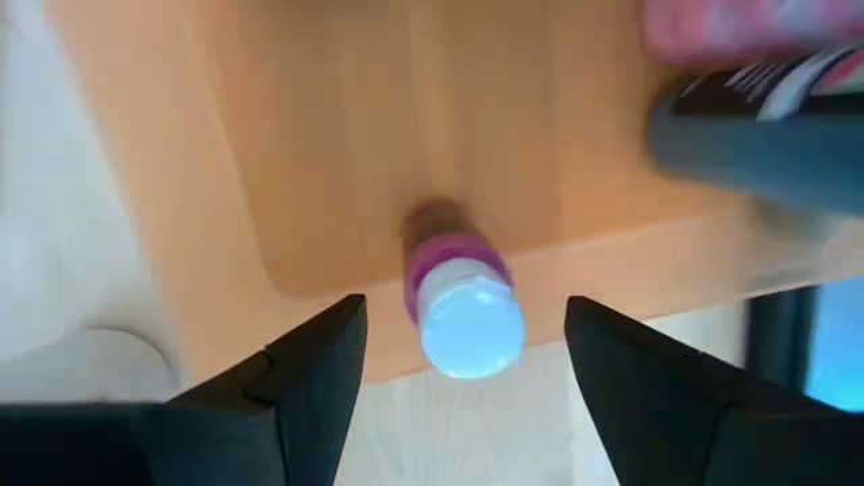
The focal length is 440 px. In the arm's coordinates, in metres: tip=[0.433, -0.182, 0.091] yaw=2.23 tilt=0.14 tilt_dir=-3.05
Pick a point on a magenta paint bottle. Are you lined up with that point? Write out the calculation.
Magenta paint bottle: pixel (463, 309)
Spot straight below the gripper: (472, 314)
Gap right in the image: about -0.002 m
Gap up in the image: about 0.002 m
Image right, in the arm's axes = (cos(yaw), sin(yaw)) = (cos(2.23), sin(2.23)) = (-0.612, 0.790)
Image up, in the arm's axes = (-sin(yaw), cos(yaw)) = (-0.790, -0.612)
Move = gap right * image right + gap up * image up = -0.002 * (-0.612, 0.790) + 0.002 * (-0.790, -0.612) = (0.000, -0.003) m
New position = tip + move = (0.433, -0.182) + (0.000, -0.003) = (0.433, -0.185) m
Length of the move = sqrt(0.000^2 + (-0.003)^2) = 0.003 m
Lined up (within 0.02 m)? 0.003 < 0.02, so yes
